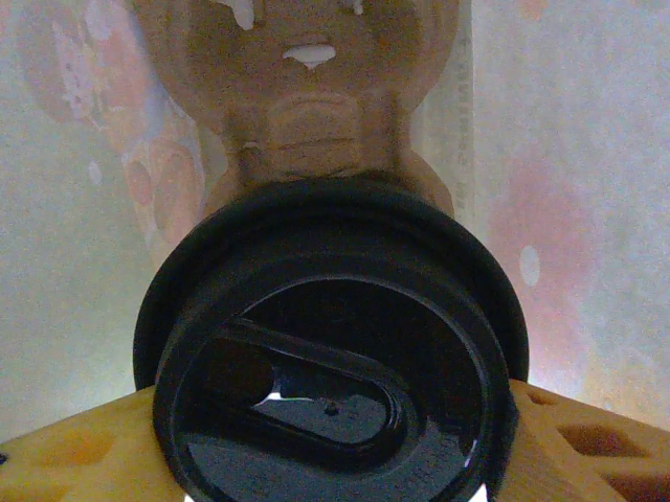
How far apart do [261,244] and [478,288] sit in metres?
0.049

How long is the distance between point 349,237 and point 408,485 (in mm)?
52

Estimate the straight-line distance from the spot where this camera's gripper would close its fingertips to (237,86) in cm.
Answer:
9.7

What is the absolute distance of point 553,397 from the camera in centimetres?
8.0

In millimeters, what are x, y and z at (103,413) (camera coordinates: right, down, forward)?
(-42, 30, 75)

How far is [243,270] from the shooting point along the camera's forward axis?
0.237 feet

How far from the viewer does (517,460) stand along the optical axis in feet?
0.257

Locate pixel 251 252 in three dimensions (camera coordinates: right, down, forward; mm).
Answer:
(-15, 0, 77)

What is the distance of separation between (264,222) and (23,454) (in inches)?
2.18

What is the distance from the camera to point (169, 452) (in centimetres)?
8.1

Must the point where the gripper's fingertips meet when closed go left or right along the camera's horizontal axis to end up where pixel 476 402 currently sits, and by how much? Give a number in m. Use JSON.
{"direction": "right", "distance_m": 0.026}

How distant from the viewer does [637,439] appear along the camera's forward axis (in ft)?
0.223

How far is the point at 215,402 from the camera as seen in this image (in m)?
0.079

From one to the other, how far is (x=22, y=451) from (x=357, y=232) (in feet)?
0.218

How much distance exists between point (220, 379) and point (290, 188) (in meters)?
0.039

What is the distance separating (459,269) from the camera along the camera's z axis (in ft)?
0.287

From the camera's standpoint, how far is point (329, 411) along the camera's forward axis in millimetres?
80

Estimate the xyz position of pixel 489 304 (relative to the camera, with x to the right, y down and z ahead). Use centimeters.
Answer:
(3.6, 1.2, 9.2)

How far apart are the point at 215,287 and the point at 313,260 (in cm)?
1.9

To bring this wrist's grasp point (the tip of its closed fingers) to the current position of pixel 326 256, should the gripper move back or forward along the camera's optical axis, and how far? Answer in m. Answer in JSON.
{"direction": "back", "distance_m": 0.024}

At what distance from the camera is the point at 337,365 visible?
75 mm

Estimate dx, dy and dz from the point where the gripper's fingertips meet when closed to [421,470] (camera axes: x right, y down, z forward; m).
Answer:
(0.017, 0.009, -0.011)
